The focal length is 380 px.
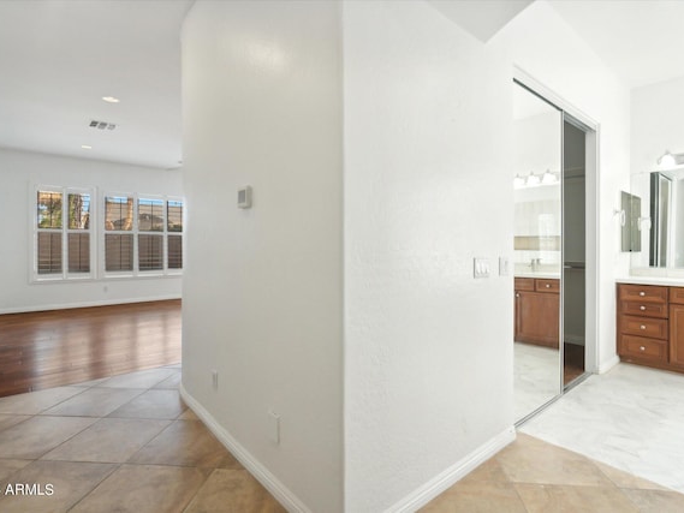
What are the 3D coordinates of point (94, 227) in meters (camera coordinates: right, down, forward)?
(-4.89, -0.57, 7.59)

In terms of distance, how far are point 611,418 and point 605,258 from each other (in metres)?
1.60

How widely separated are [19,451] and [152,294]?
651 cm

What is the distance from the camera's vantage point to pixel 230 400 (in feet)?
7.21

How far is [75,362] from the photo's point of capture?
395cm

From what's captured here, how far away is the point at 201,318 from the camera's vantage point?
262cm

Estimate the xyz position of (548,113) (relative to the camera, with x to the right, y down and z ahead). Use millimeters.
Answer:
(1602, -1106, 2875)

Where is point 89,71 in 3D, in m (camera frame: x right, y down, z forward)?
(-2.44, -1.79, 3.71)

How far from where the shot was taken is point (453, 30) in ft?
6.19

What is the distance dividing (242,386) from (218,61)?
6.32 feet

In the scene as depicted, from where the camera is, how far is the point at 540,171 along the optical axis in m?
2.74

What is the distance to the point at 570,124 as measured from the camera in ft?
10.6

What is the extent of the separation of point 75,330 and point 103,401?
313 cm

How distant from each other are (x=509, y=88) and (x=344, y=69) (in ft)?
4.65

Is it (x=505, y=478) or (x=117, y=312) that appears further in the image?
(x=117, y=312)

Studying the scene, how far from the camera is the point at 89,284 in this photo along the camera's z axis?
7.58 meters

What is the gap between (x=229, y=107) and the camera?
218 centimetres

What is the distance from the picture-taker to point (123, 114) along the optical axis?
16.2 ft

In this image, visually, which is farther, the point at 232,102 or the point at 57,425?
the point at 57,425

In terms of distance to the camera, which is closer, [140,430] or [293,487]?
[293,487]

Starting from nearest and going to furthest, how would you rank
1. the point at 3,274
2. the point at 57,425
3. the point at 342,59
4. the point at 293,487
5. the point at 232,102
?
1. the point at 342,59
2. the point at 293,487
3. the point at 232,102
4. the point at 57,425
5. the point at 3,274

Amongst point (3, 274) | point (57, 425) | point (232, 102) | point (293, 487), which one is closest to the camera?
point (293, 487)

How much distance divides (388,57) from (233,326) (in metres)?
1.58
